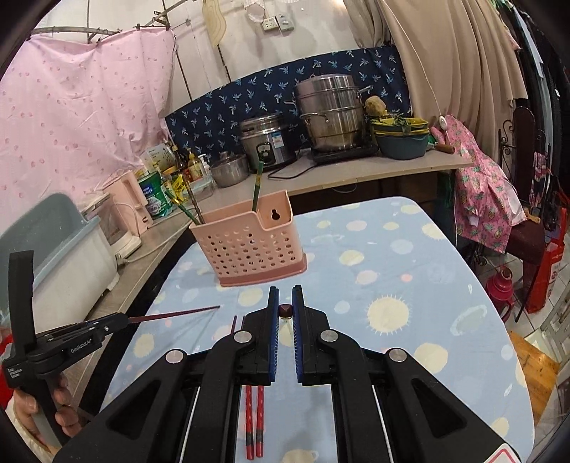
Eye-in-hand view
<question>How much farther off is the spot at (408,105) than the spot at (393,209)?
A: 60.8cm
B: 35.9cm
C: 174.2cm
D: 102.9cm</question>
<answer>B: 35.9cm</answer>
<question>How much farther off is the spot at (150,261) than the spot at (104,246)?
A: 8.7cm
B: 17.9cm
C: 4.2cm</question>
<answer>A: 8.7cm</answer>
<question>How much farther off is the spot at (451,149) than the spot at (457,356)?
A: 89.1cm
B: 49.6cm
C: 27.6cm
D: 15.4cm</question>
<answer>B: 49.6cm</answer>
